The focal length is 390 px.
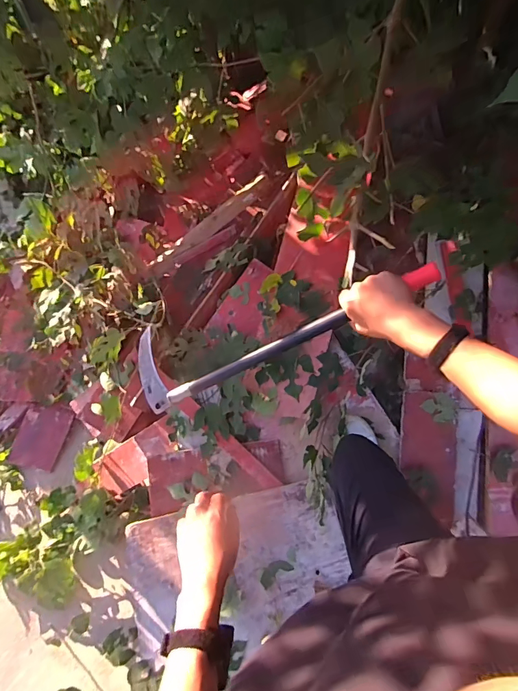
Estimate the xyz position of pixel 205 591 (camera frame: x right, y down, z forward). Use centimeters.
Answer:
(-7.2, 32.8, 51.8)

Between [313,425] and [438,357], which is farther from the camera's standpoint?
[313,425]

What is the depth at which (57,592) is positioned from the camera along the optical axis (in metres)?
1.330

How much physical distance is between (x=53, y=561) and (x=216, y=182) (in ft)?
5.353

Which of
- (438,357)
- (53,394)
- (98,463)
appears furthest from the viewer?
(53,394)

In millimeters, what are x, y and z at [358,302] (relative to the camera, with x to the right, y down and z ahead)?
(150, -65, 585)

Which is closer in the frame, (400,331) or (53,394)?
(400,331)

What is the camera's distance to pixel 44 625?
4.418 ft

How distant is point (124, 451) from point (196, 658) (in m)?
1.135

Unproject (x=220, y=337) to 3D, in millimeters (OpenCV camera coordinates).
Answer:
(-145, -29, 1450)

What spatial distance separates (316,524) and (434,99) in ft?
5.218

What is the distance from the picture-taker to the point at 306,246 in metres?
1.402

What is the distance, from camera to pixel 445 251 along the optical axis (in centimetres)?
133.8

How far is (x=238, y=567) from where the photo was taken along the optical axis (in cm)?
131.0

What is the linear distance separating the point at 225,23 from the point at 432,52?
1.825 ft

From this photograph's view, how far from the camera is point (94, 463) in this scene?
146.1cm

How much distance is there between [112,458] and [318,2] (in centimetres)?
155.8

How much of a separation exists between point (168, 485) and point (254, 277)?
2.691ft

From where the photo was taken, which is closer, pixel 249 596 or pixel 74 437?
pixel 249 596

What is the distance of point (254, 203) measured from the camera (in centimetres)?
162.3

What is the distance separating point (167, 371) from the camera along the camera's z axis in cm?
142.5

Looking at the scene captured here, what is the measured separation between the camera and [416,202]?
1417 mm

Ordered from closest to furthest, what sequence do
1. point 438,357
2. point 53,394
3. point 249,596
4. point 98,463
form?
point 438,357 → point 249,596 → point 98,463 → point 53,394
